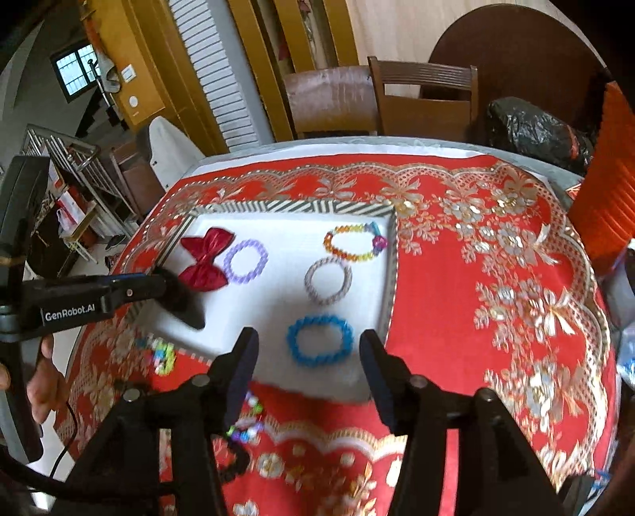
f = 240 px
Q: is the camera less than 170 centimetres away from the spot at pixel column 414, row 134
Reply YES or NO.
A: YES
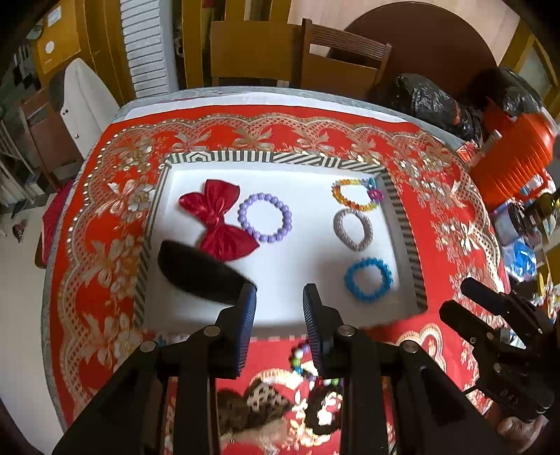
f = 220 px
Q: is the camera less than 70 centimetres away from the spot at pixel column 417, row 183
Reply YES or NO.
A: YES
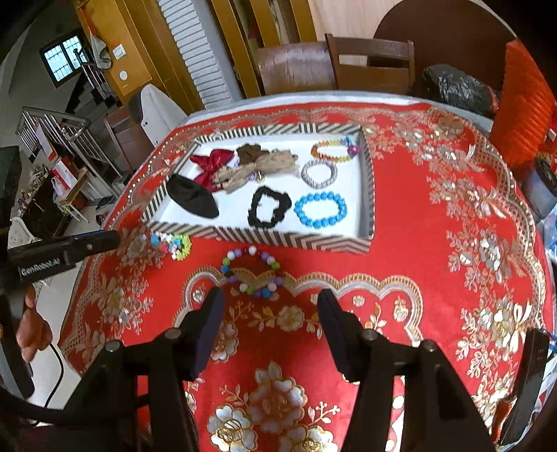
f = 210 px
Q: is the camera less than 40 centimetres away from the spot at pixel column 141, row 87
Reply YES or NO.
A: NO
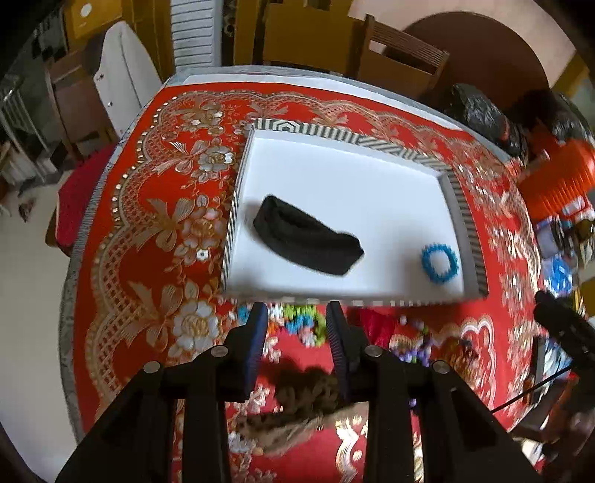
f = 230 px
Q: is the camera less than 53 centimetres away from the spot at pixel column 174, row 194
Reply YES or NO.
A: YES
